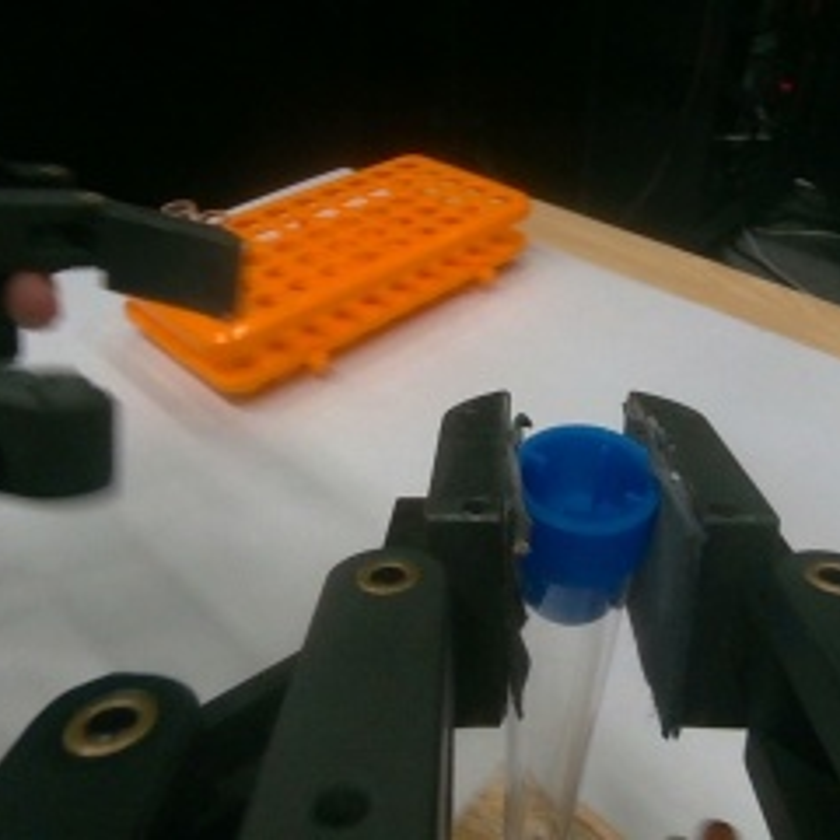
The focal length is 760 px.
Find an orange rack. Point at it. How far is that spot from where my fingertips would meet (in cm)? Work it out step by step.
Where the fingertips would meet: at (552, 463), depth ≈ 11.2 cm
Orange rack: at (372, 243), depth ≈ 45.2 cm
Ahead = object depth − fingertip depth = 45.2 − 11.2 = 34.0 cm
Right of the fingertips ≈ -8.0 cm
Down from the fingertips ≈ -11.1 cm
Distance = √(ahead² + right² + down²) = √(34.0² + (-8.0)² + (-11.1)²) = 36.6 cm
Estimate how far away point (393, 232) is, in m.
0.463
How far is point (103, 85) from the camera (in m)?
1.035
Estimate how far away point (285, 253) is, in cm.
44.3
